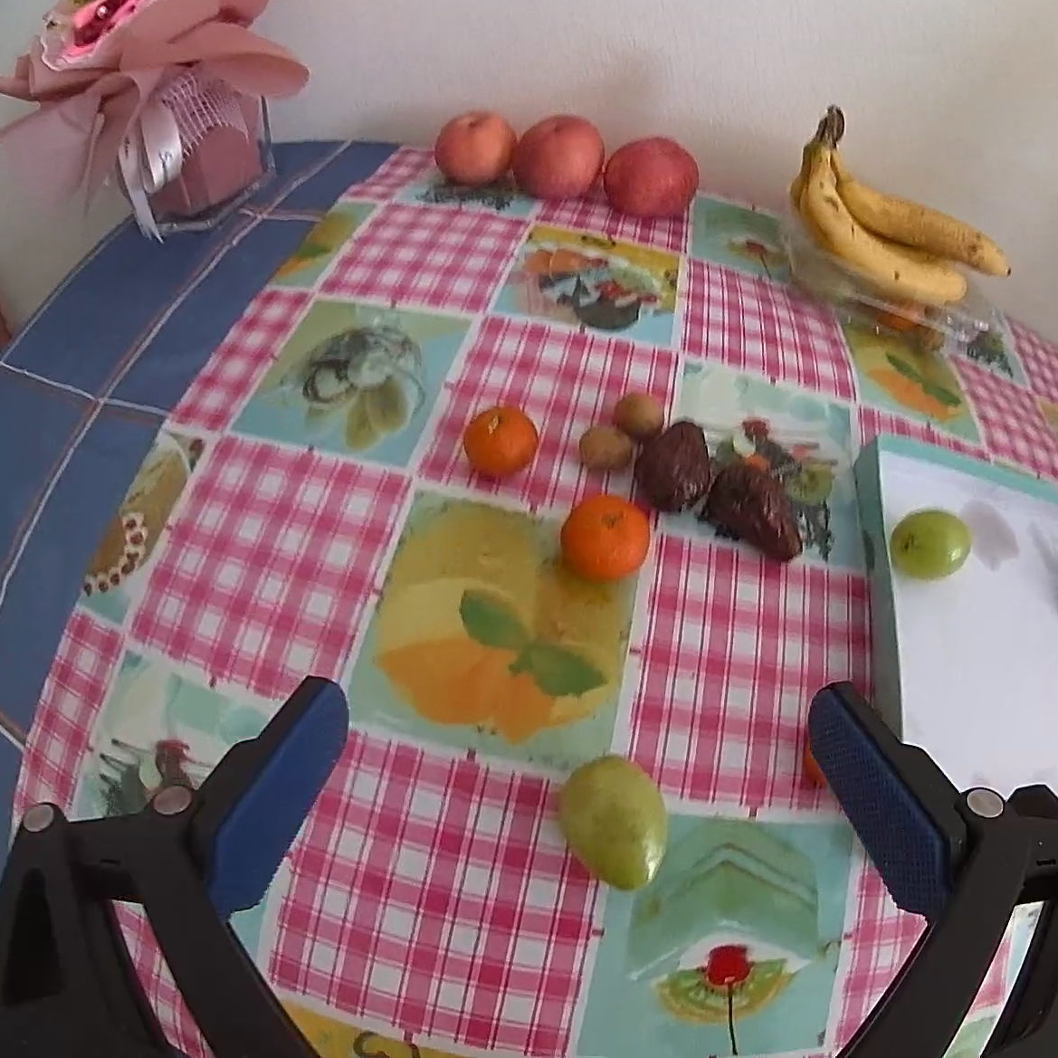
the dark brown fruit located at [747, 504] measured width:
32 mm
